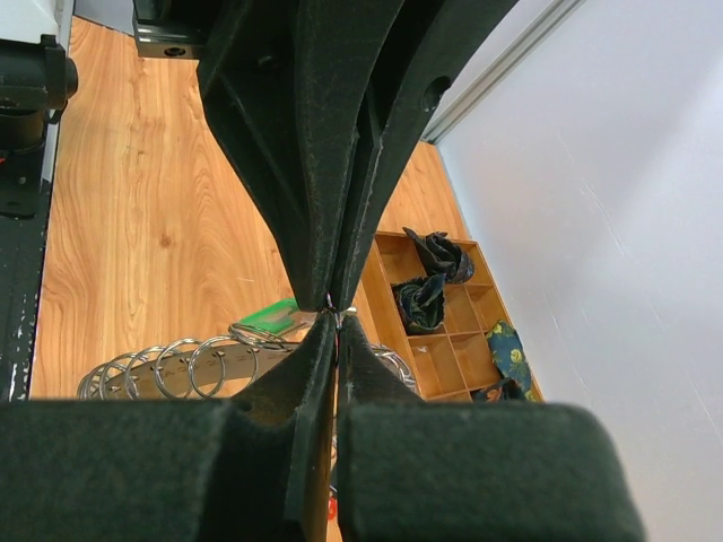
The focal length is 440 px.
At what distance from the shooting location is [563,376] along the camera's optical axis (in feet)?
2.444

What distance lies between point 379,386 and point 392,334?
53.5 cm

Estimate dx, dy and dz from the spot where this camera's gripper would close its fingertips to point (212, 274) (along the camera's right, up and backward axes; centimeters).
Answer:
(-16.9, 1.1, -38.3)

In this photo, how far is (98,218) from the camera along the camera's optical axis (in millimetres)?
485

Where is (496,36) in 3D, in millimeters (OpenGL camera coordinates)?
(272, 454, -855)

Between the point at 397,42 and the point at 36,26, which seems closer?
the point at 397,42

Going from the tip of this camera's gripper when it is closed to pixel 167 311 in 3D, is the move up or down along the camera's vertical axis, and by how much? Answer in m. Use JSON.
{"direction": "down", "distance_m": 0.027}

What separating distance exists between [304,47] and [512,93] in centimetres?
91.9

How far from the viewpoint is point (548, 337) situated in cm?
77.3

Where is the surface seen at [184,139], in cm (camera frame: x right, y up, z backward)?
(-24.0, 17.9, -60.7)

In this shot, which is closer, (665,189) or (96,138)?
(96,138)

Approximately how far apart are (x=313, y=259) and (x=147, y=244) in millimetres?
437

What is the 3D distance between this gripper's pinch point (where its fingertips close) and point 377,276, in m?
0.498

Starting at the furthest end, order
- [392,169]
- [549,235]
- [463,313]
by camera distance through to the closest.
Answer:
1. [549,235]
2. [463,313]
3. [392,169]

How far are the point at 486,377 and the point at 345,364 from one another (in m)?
0.635

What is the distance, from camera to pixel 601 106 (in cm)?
73.8

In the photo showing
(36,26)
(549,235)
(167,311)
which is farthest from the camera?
(549,235)

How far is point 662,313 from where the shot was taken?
25.10 inches

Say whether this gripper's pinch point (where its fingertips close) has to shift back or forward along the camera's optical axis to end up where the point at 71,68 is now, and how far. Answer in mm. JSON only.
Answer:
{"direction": "forward", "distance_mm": 254}

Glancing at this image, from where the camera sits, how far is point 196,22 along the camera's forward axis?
0.415 ft

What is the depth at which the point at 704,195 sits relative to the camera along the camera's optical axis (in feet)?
2.002

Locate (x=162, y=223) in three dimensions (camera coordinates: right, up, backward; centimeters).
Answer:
(-23.6, 5.4, -52.6)

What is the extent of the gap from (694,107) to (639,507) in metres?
0.586

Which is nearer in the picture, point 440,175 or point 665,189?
point 665,189

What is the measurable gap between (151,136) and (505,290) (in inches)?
25.97

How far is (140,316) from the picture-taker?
0.460 metres

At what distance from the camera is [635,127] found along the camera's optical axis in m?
0.692
